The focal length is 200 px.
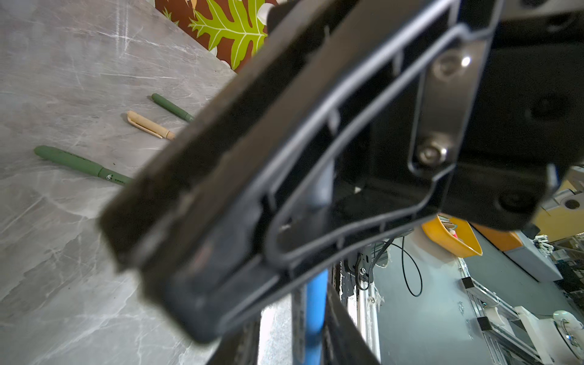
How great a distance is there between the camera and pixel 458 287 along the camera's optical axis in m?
0.627

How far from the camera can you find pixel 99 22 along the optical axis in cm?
38.1

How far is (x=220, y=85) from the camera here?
485mm

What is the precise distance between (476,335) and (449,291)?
10.7cm

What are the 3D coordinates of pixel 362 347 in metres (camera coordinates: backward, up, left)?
(-0.061, -0.047, -0.021)

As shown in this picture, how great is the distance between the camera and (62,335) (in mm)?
174

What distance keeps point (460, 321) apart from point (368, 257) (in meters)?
0.347

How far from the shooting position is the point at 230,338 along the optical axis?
64 millimetres

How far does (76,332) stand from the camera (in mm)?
179

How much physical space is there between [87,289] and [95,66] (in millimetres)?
321

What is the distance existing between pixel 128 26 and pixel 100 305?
0.491m

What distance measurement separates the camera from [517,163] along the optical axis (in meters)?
0.057

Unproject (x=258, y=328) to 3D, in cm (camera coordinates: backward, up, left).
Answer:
(-8.6, -5.8, 1.3)

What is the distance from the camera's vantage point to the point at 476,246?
2.372 feet

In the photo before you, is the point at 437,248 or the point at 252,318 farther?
the point at 437,248

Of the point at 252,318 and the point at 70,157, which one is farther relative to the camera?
the point at 70,157

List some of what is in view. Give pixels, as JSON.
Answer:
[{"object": "blue pen", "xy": [314, 303]}]

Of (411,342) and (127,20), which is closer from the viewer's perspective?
(411,342)
